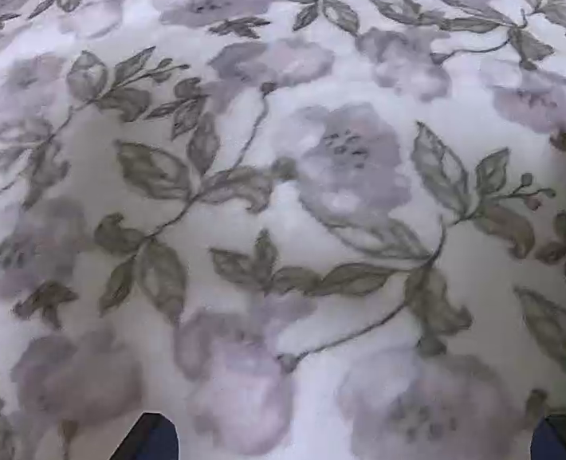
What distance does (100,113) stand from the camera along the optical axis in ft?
0.871

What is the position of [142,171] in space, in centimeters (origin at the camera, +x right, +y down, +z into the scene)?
(-7.3, -3.1, 24.5)

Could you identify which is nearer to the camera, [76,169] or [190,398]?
[190,398]

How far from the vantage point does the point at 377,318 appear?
20.5cm

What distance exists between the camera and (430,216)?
0.742ft

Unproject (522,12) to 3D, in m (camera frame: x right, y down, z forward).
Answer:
(0.162, -0.160, 0.294)

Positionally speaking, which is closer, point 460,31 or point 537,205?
point 537,205

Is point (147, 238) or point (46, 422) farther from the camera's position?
point (147, 238)

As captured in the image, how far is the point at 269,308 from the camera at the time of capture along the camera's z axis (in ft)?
0.687

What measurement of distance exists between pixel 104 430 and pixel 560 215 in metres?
0.242

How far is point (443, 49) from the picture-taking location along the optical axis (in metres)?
0.277

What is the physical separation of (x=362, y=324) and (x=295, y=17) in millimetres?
200

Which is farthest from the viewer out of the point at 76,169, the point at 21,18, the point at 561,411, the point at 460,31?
the point at 21,18

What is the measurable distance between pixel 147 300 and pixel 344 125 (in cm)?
13.2

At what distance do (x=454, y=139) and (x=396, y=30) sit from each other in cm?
8.9

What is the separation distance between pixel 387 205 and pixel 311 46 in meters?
0.116

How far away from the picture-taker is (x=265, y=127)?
25.4 cm

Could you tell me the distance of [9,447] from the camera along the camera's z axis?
0.185 meters

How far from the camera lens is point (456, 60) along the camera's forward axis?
272 millimetres

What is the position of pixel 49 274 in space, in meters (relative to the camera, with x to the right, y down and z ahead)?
(-0.116, 0.019, 0.222)

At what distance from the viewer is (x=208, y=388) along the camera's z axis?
0.195 m

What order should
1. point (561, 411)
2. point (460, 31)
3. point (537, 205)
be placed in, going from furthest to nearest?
1. point (460, 31)
2. point (537, 205)
3. point (561, 411)

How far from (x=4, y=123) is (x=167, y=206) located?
0.455ft
